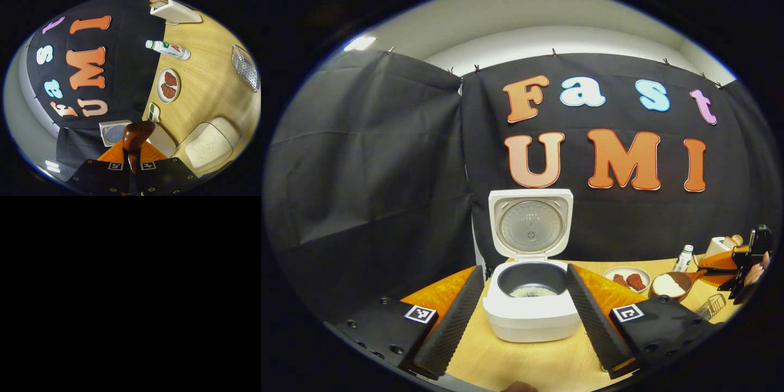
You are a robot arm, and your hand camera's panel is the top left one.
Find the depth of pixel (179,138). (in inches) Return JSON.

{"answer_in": 13}

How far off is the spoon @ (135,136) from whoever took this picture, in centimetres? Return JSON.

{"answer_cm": 8}

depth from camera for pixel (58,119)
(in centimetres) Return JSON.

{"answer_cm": 81}

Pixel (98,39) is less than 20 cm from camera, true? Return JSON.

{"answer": false}

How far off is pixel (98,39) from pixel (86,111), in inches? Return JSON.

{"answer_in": 29}

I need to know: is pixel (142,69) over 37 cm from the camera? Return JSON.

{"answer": true}

